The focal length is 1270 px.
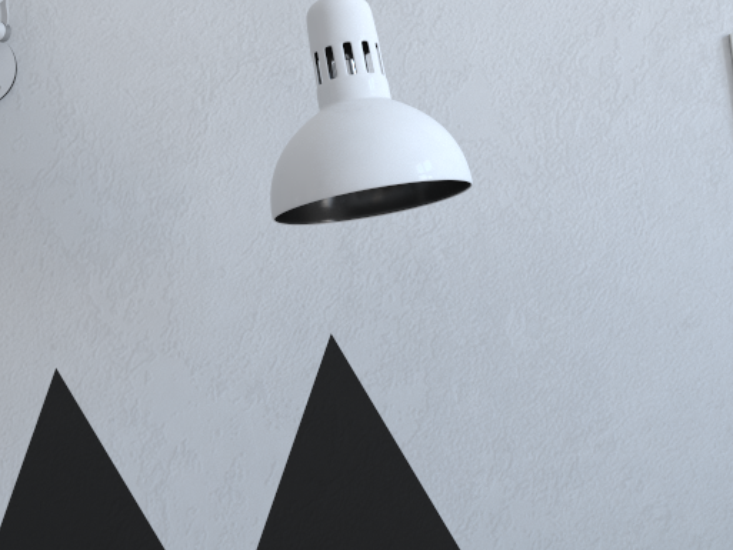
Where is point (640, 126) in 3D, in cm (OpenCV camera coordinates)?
(33, -18, 148)

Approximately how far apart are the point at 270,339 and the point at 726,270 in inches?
21.3

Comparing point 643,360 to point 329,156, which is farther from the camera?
point 643,360

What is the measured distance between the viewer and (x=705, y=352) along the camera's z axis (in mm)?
1457

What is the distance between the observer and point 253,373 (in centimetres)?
150

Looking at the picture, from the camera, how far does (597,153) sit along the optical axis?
4.86 ft

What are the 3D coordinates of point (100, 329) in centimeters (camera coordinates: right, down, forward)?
(-31, 6, 152)

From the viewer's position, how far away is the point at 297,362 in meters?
1.49

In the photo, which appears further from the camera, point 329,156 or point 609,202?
point 609,202

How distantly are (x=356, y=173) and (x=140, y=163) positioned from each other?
442mm

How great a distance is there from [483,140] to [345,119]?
336 mm

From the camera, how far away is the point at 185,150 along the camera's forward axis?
1519 mm

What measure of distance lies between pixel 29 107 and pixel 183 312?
0.30 metres

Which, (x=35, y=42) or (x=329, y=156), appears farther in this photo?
(x=35, y=42)

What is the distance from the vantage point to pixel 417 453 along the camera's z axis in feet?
4.85

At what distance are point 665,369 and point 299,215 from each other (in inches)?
18.6

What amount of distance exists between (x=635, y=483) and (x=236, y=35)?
71 cm

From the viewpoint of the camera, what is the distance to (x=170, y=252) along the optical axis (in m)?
1.51

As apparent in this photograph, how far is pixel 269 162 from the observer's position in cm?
151

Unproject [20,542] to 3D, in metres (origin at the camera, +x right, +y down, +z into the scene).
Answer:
(-0.39, 0.31, 1.51)

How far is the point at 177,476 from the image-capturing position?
1499 millimetres
